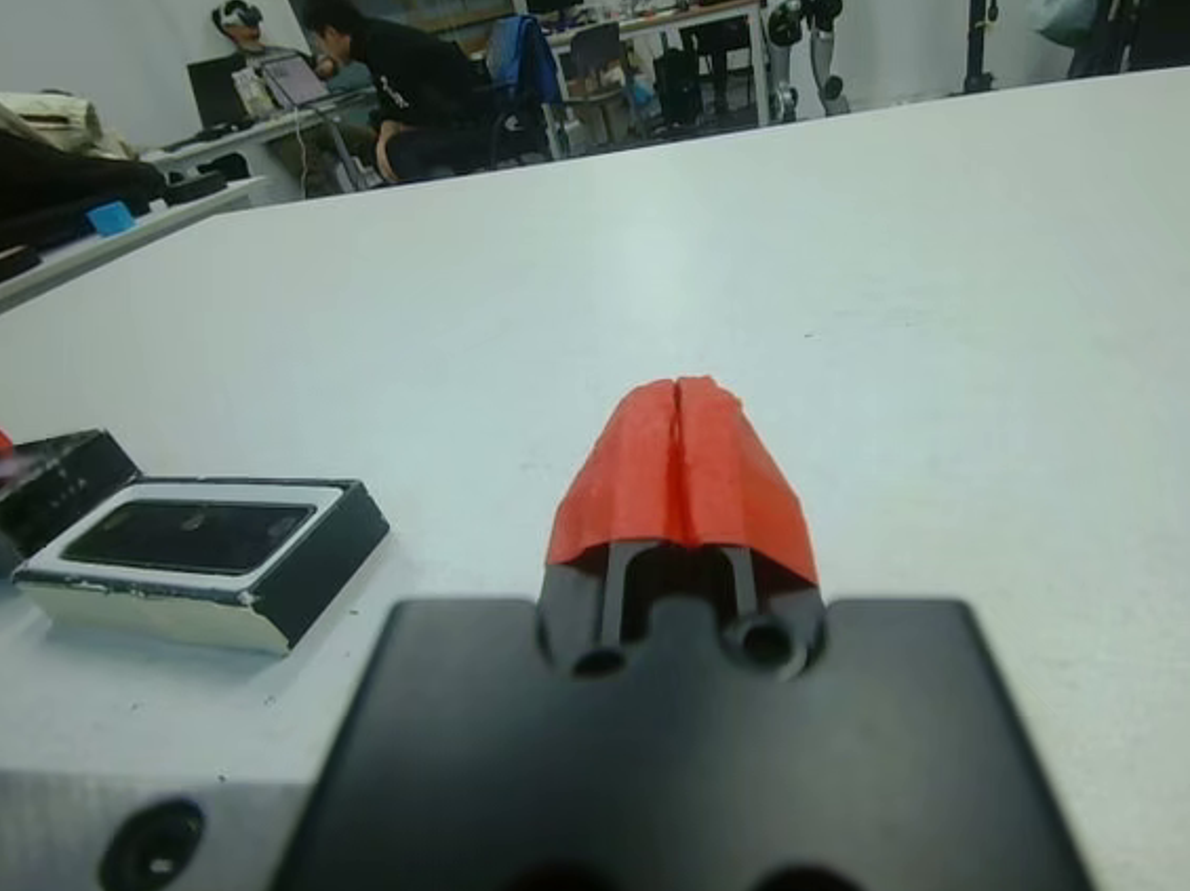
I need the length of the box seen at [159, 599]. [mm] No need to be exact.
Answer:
109 mm.
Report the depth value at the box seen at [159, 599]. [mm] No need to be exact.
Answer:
171 mm.
